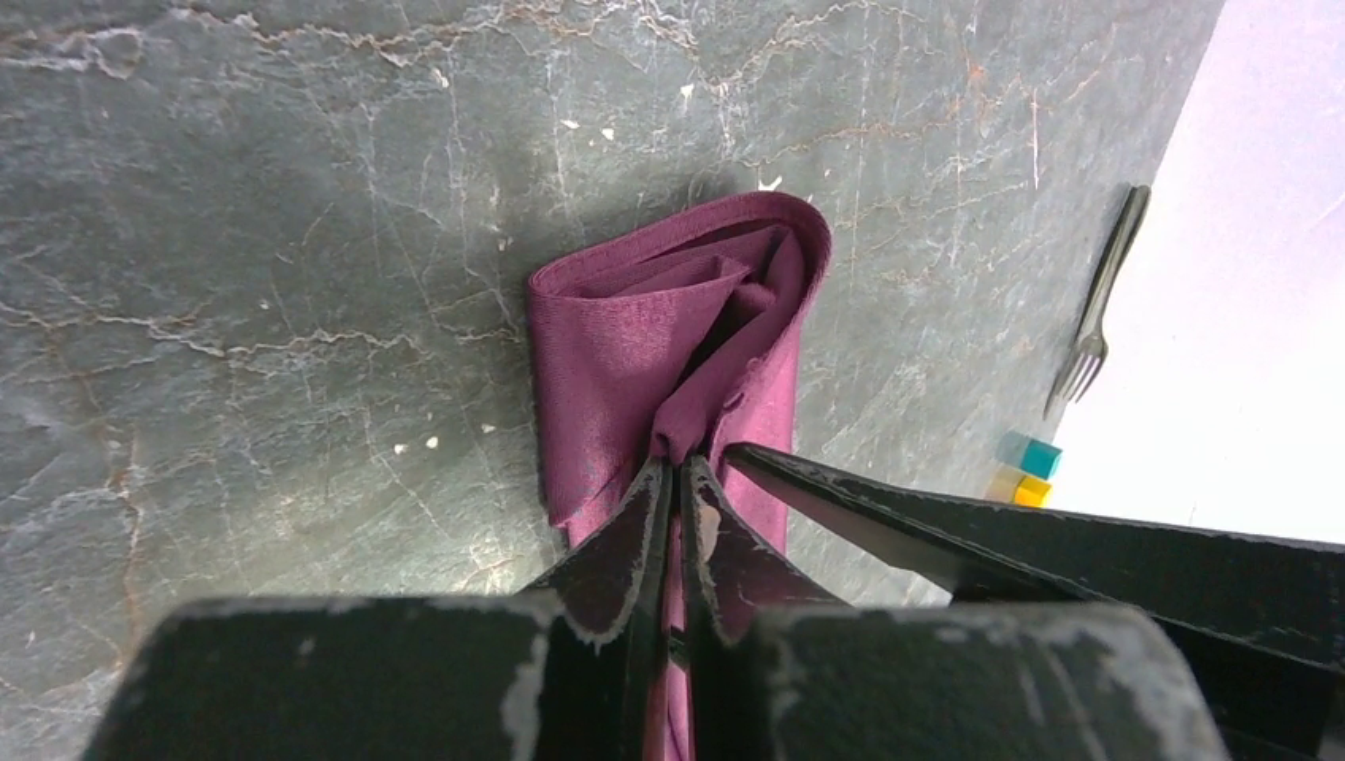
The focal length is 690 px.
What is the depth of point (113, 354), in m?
0.100
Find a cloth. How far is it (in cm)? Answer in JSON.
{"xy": [665, 309], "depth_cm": 15.8}
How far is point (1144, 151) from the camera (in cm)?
54.9
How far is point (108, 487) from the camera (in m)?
0.105
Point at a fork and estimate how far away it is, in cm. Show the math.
Position in the image: (1076, 376)
Edges: (1069, 399), (1149, 187)
Size in the image = sqrt((1149 - 1069)^2 + (399 - 187)^2) = 227 px
True size ≈ 19.3 cm
Distance from the camera = focal length * true size / size in the image = 690 * 19.3 / 227 = 58.7 cm
